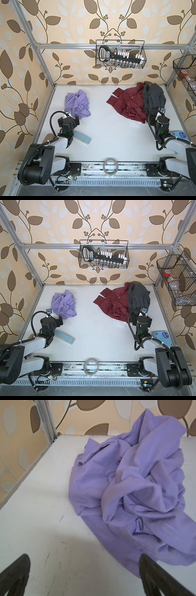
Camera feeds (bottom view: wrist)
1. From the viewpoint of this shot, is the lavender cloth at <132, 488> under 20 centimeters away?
yes
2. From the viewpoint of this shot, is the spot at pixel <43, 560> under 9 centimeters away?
no
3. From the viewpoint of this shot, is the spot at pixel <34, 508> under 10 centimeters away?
no
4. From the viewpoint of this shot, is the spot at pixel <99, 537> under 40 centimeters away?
yes
